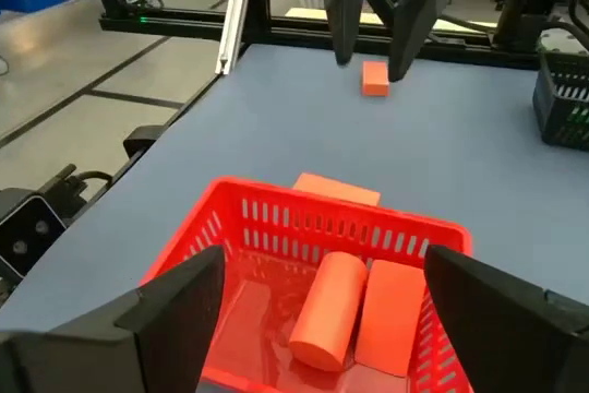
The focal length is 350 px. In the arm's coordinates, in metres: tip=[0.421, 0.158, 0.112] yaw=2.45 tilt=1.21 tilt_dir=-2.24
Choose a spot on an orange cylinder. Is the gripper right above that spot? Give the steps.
Orange cylinder: at (319, 340)
Going straight down, the gripper lands at: (323, 391)
Offset right in the picture ≈ -0.002 m
Offset up in the picture ≈ 0.013 m
Picture right, in the arm's axes = (cos(yaw), sin(yaw)) = (cos(2.45), sin(2.45)) = (-0.770, 0.638)
Picture up, in the arm's axes = (-sin(yaw), cos(yaw)) = (-0.638, -0.770)
Move = offset right × picture right + offset up × picture up = -0.002 × (-0.770, 0.638) + 0.013 × (-0.638, -0.770) = (-0.007, -0.011) m
New position = tip + move = (0.421, 0.158) + (-0.007, -0.011) = (0.414, 0.147) m
Length of the move = √((-0.007)² + (-0.011)²) = 0.013 m
Lined up (within 0.02 m)? 0.013 < 0.02, so yes
